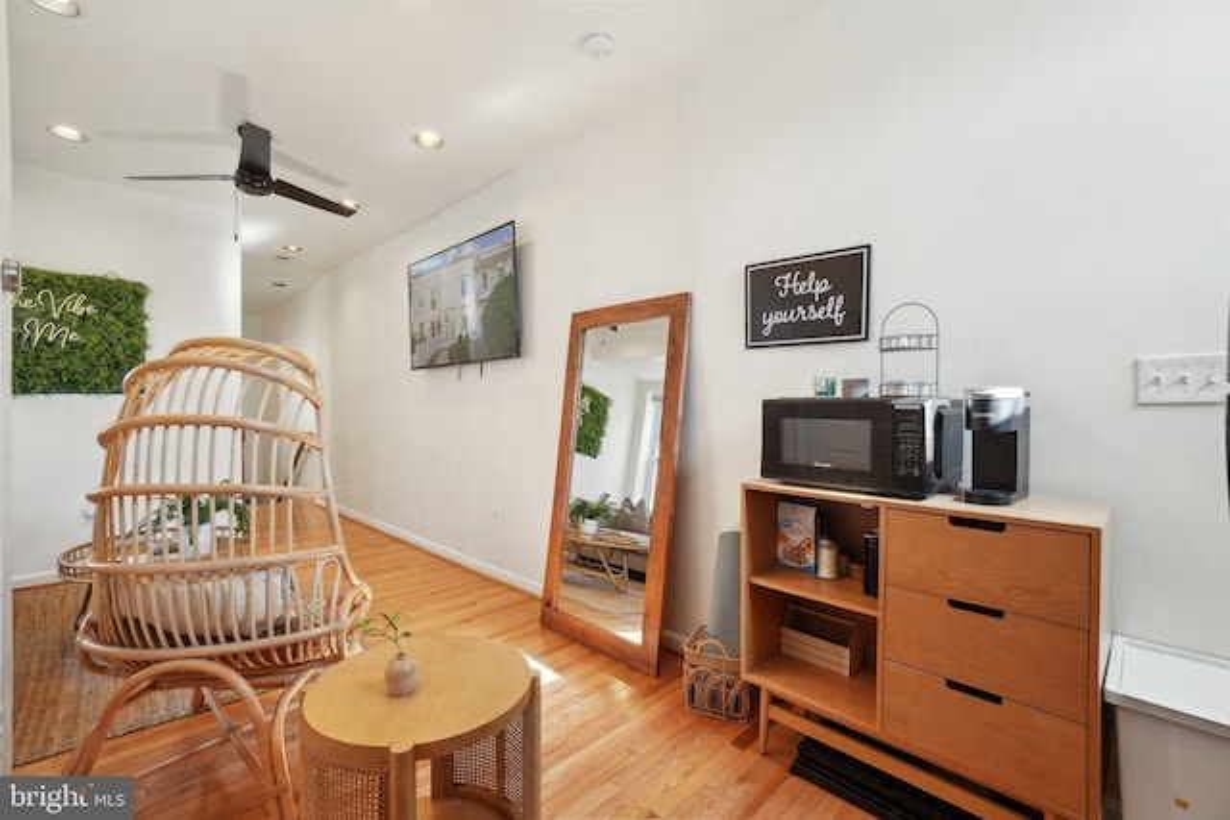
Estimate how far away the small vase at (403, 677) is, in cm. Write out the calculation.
Endpoints: (401, 651), (401, 697)
Physical size ≈ 10.0 cm
Size in the image = 697 − 651 = 46 px
Focal length ≈ 530 px
Depth = focal length × physical size / size in the image = 530 × 10.0 / 46 = 115.2 cm
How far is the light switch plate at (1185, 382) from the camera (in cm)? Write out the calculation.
Endpoints: (1134, 382), (1225, 379)
Physical size ≈ 22.8 cm
Size in the image = √((1225 − 1134)² + (382 − 379)²) = 91 px
Depth = focal length × physical size / size in the image = 530 × 22.8 / 91 = 132.8 cm
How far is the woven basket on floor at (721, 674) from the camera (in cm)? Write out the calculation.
Endpoints: (705, 626), (705, 715)
Physical size ≈ 32.3 cm
Size in the image = 715 − 626 = 89 px
Depth = focal length × physical size / size in the image = 530 × 32.3 / 89 = 192.3 cm
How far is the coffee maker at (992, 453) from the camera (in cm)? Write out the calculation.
Endpoints: (997, 386), (995, 504)
Physical size ≈ 30.8 cm
Size in the image = √((997 − 995)² + (504 − 386)²) = 118 px
Depth = focal length × physical size / size in the image = 530 × 30.8 / 118 = 138.3 cm
